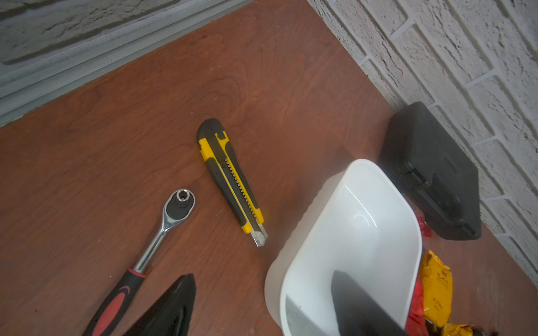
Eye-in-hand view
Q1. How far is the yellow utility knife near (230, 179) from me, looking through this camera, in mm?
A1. 237 millimeters

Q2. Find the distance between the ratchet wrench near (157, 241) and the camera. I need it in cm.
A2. 19.2 centimeters

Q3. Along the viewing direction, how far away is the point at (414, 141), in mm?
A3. 353 millimeters

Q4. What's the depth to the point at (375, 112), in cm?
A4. 44.0 centimeters

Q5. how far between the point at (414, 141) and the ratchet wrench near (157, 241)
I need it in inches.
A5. 17.3 inches

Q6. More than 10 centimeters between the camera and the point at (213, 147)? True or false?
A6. true

